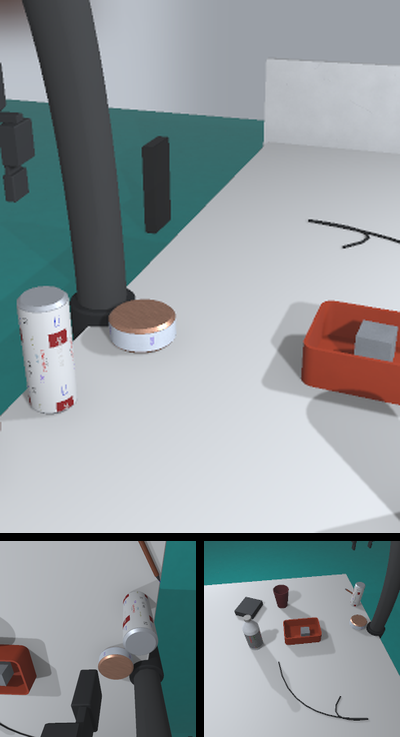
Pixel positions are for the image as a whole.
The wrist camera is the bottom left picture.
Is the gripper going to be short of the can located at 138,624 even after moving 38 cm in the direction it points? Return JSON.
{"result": false}
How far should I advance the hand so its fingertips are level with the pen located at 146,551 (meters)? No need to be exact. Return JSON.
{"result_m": 0.27}
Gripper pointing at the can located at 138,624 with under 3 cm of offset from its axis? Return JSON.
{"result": false}
